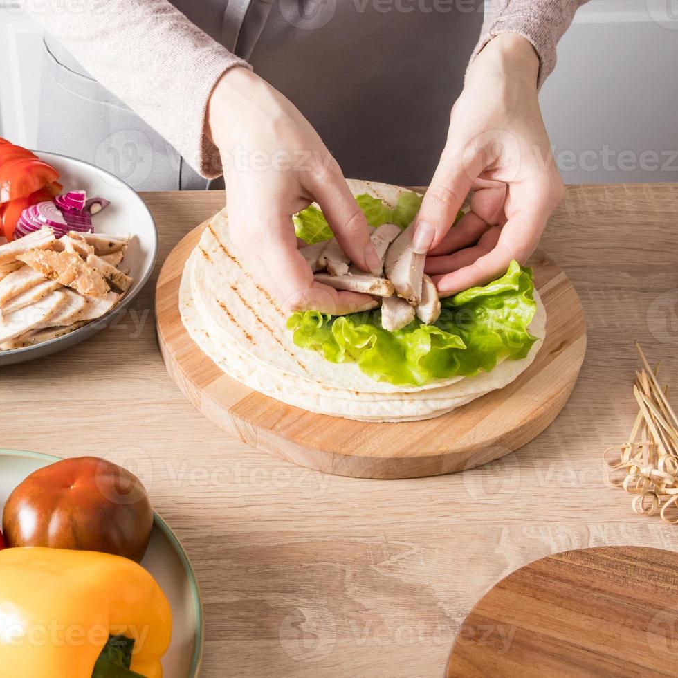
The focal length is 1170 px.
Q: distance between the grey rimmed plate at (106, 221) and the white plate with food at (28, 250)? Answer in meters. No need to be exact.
0.11 m
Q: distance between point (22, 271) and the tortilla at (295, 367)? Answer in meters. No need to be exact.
0.20 m
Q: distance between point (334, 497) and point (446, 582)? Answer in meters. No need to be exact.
0.09 m
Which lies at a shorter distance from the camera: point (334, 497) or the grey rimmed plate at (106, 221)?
point (334, 497)
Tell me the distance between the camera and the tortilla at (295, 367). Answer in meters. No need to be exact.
0.74 m
